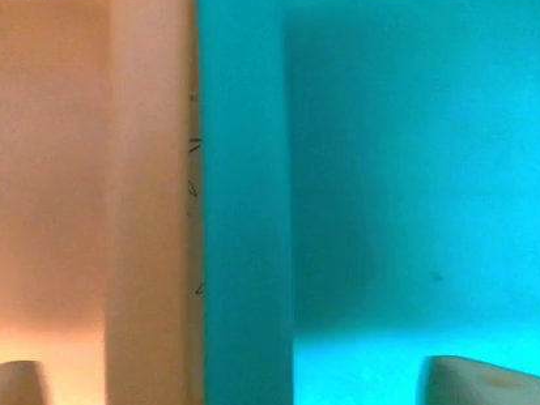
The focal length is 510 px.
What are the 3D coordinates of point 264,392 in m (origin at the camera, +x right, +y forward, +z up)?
(-0.001, 0.059, -0.022)

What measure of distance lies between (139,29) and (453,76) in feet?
0.338

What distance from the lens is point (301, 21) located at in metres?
0.138

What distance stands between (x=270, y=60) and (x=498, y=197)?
10.2 cm

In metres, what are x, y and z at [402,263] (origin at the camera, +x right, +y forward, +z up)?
(0.034, 0.138, -0.016)

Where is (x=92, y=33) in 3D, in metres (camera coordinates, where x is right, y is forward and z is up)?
(-0.048, 0.134, 0.046)

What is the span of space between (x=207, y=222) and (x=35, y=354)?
0.094m

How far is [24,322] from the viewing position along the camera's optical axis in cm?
12.9

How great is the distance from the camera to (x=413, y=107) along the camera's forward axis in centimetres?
14.0

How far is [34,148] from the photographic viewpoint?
0.432 ft

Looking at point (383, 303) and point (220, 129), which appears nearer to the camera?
point (220, 129)

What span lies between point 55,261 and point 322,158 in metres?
0.076

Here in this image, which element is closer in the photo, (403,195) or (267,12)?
(267,12)

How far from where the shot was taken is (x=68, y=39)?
0.134 meters

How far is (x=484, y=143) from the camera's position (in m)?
0.142

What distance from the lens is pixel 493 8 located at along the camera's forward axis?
144 mm

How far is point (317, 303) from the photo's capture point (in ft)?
0.440

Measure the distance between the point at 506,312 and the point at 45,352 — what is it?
12.2 centimetres

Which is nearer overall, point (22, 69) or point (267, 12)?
point (267, 12)

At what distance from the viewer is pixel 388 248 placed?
0.137 m

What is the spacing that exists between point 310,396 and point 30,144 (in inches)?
3.91
